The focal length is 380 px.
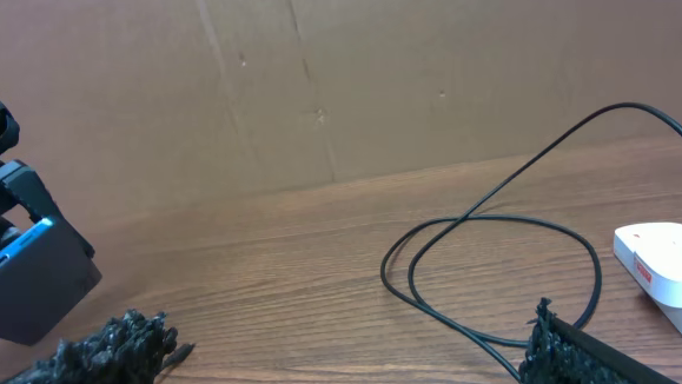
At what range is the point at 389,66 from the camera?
0.56m

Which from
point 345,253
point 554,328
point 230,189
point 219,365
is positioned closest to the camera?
point 554,328

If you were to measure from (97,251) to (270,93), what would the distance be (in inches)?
15.45

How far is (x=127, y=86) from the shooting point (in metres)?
0.66

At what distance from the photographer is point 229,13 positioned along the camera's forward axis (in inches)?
22.70

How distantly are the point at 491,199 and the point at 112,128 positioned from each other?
2.155ft

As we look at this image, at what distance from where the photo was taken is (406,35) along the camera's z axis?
542 mm

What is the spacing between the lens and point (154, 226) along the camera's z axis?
0.68 metres

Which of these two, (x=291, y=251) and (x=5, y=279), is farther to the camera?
(x=291, y=251)

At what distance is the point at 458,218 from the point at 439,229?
1.08 inches

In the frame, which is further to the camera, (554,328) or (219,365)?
(219,365)

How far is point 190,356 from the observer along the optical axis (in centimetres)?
36.4

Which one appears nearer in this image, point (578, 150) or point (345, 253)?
point (345, 253)

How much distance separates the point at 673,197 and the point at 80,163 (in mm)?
928

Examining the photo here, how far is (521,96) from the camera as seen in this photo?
1.790 ft

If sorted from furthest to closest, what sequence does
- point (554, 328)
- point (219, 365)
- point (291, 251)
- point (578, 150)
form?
point (578, 150) → point (291, 251) → point (219, 365) → point (554, 328)

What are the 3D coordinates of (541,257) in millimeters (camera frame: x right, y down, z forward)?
(196, 64, 368)

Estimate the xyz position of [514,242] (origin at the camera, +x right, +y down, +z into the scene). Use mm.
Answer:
(183, 53, 398)

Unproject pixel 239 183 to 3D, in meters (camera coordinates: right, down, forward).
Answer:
(-0.183, -0.016, 0.695)

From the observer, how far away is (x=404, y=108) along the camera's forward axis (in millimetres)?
585

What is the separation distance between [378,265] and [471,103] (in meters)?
0.30

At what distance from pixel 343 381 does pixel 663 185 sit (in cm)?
41.5

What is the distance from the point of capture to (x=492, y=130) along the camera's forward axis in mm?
573
